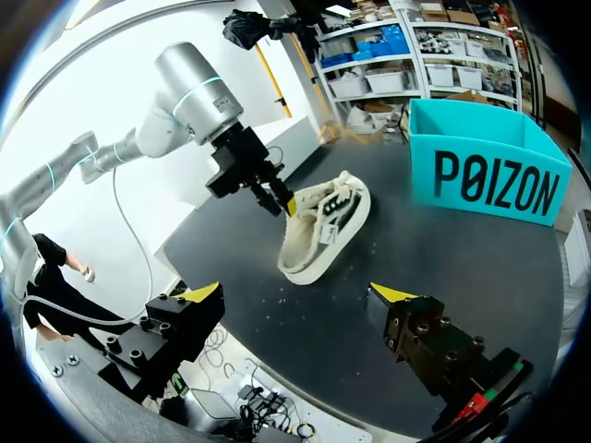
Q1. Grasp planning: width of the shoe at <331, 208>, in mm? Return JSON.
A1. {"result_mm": 110}

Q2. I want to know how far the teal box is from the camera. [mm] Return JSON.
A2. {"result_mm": 219}

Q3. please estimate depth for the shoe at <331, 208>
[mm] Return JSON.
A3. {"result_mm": 328}

